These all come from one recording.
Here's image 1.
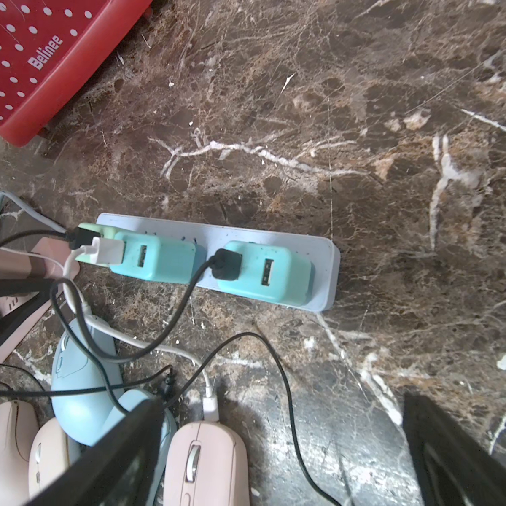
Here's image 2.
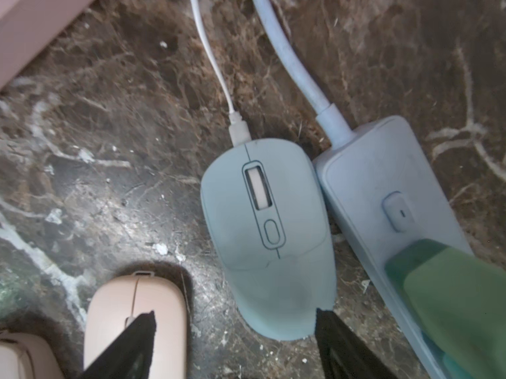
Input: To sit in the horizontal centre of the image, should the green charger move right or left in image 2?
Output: left
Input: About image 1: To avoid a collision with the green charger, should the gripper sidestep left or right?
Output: right
